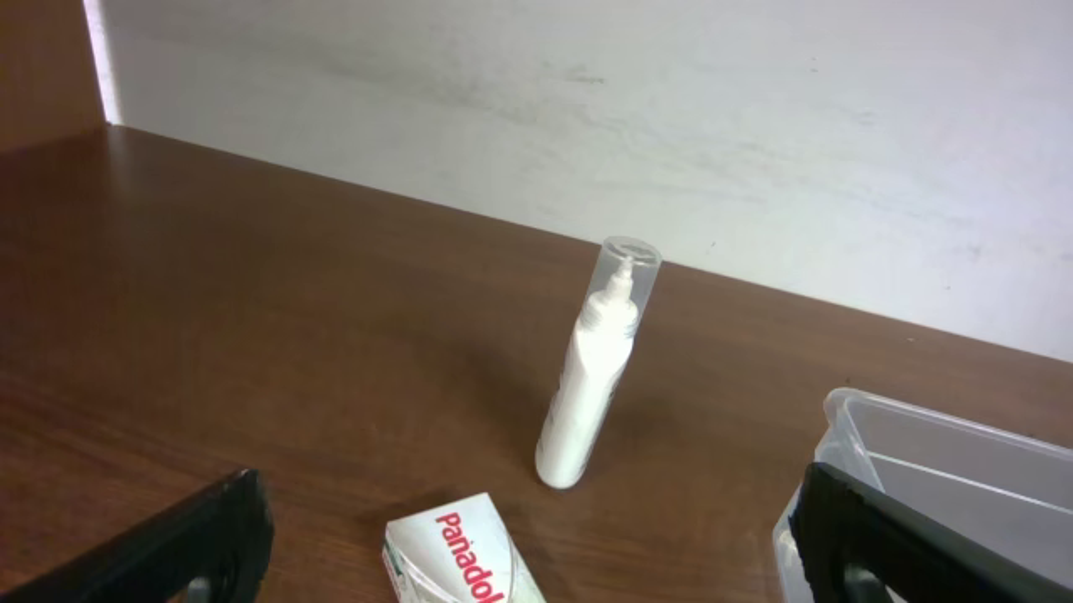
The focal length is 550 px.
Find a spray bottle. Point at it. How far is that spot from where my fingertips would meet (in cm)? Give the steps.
Where the fingertips would meet: at (533, 494), depth ~ 9.5 cm
Spray bottle: at (585, 377), depth ~ 26.9 cm
Forward = object depth - fingertip depth = 26.9 - 9.5 = 17.4 cm
Right of the fingertips ~ 2.4 cm
Down from the fingertips ~ 0.3 cm
Distance = sqrt(forward**2 + right**2 + down**2) = sqrt(17.4**2 + 2.4**2 + 0.3**2) = 17.6 cm
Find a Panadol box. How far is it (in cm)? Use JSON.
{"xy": [461, 561], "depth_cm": 22.9}
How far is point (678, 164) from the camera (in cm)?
58.4
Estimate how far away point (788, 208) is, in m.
0.59
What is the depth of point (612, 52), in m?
0.54
